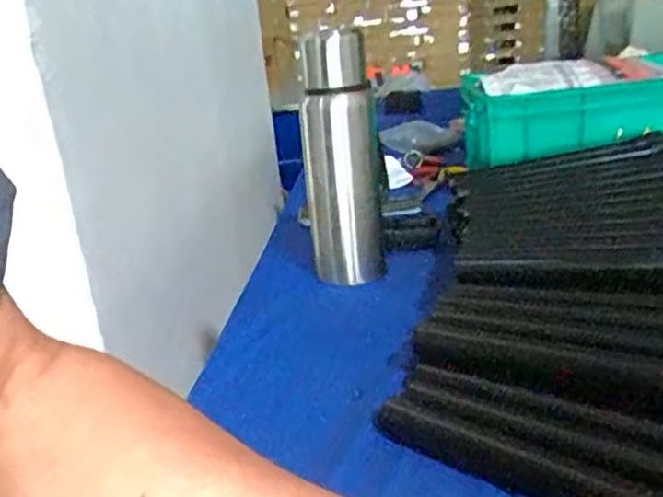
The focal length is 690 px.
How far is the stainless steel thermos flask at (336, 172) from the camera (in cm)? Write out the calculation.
Endpoints: (328, 29), (353, 286)
Physical size ~ 25.2 cm
Size in the image = sqrt((353 - 328)**2 + (286 - 29)**2) = 258 px
Depth = focal length * physical size / size in the image = 690 * 25.2 / 258 = 67.4 cm
